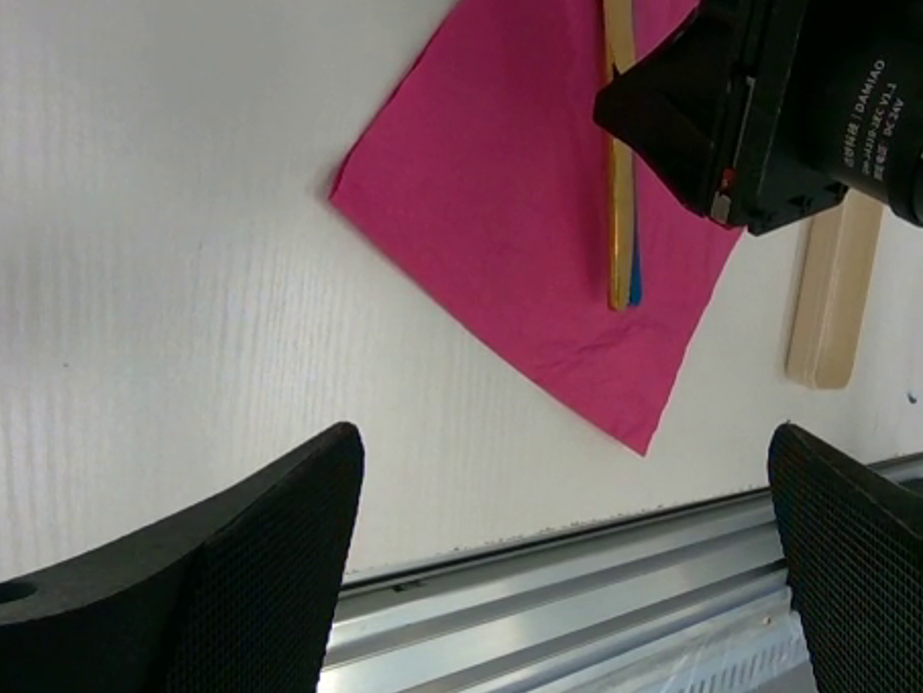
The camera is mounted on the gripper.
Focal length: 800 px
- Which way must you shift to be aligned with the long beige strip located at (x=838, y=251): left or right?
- Right
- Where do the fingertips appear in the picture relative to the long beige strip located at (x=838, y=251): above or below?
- Below
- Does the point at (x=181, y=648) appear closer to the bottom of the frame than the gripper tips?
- Yes
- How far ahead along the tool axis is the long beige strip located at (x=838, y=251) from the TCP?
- 26.4 centimeters
